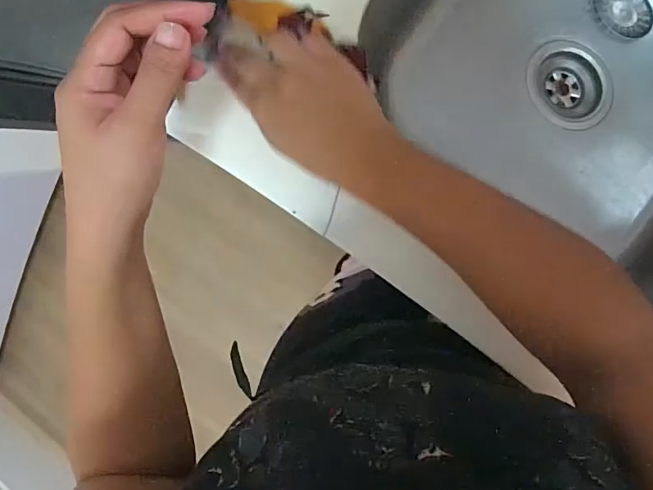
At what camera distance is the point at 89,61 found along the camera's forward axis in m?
0.20

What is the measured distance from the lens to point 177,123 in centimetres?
40.5

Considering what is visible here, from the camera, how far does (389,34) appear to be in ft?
1.71

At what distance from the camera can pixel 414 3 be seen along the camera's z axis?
0.52m

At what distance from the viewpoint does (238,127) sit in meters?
0.39

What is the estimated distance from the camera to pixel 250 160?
0.40 m

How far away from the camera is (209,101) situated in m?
0.39

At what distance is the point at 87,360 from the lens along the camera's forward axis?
0.850ft

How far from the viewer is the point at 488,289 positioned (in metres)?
0.31
